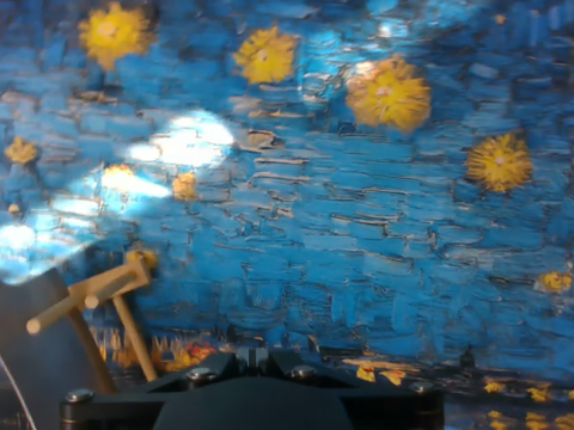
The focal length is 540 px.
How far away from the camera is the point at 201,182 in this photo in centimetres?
44.5

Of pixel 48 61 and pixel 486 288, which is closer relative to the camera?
pixel 48 61

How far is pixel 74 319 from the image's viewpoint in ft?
1.401

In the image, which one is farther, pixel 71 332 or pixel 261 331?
pixel 261 331

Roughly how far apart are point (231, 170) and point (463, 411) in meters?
0.283

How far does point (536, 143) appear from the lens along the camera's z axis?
0.452 m

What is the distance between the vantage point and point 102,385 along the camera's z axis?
43.6 centimetres

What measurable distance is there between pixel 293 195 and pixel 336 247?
5.7cm

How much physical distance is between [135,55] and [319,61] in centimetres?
15.0

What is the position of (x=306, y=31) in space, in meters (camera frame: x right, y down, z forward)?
(0.016, -0.149, 0.438)

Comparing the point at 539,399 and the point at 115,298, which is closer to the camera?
the point at 115,298

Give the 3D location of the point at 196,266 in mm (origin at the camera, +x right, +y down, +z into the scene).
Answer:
(-76, 44, 451)

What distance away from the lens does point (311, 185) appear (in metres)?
0.449

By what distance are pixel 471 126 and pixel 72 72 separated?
1.078ft

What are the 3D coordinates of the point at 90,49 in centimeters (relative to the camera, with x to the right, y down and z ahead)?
(-16.0, -13.4, 43.2)

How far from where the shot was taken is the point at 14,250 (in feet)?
1.456

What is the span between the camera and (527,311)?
18.25 inches

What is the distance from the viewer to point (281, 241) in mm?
452

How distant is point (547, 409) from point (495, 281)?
119 millimetres

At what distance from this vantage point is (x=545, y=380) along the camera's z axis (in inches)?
18.48

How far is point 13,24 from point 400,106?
1.051ft
